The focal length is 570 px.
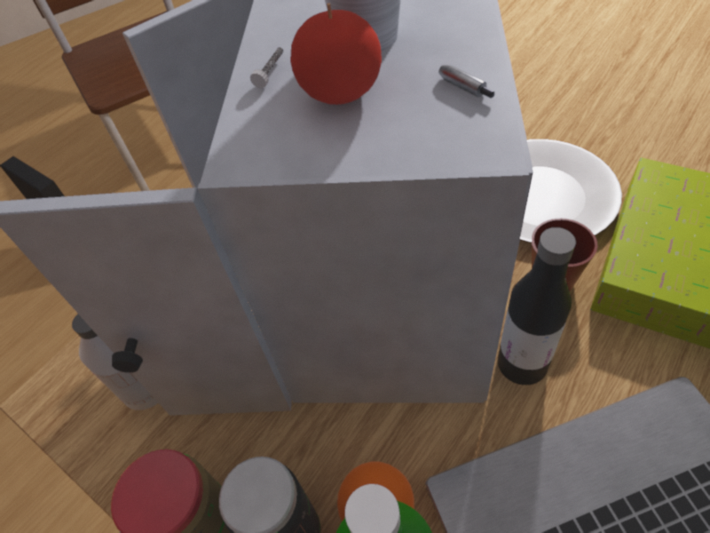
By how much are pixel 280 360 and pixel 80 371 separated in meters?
0.317

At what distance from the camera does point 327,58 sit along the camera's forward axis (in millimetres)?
392

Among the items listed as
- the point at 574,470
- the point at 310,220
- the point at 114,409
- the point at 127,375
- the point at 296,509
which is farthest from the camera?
the point at 114,409

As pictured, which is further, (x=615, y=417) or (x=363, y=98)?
(x=615, y=417)

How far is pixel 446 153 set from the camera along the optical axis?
395mm

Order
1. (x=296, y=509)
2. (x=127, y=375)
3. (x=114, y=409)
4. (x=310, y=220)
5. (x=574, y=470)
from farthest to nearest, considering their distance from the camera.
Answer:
1. (x=114, y=409)
2. (x=127, y=375)
3. (x=574, y=470)
4. (x=296, y=509)
5. (x=310, y=220)

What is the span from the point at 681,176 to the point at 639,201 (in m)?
0.077

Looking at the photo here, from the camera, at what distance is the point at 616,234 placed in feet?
2.336

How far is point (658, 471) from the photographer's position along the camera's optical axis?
0.585 metres

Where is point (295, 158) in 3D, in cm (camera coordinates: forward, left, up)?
(40.7, 4.3, 7.7)

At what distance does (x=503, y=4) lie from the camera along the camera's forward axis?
3.862 feet

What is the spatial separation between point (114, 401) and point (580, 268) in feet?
1.955

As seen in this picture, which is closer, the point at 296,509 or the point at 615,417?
the point at 296,509

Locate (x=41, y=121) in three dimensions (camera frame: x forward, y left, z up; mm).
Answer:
(2493, 1381, 639)

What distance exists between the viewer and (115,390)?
0.655 metres

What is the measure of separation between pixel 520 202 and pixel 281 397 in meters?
0.374

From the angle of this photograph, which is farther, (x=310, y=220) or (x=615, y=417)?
(x=615, y=417)

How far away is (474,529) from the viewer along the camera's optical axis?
569 mm

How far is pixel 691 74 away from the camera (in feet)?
3.224

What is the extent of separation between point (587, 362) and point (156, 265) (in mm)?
505

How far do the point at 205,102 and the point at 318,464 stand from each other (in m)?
0.422

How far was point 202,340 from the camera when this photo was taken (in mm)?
544

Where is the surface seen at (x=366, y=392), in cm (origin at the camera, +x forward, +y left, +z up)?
(65.1, -1.4, -14.4)
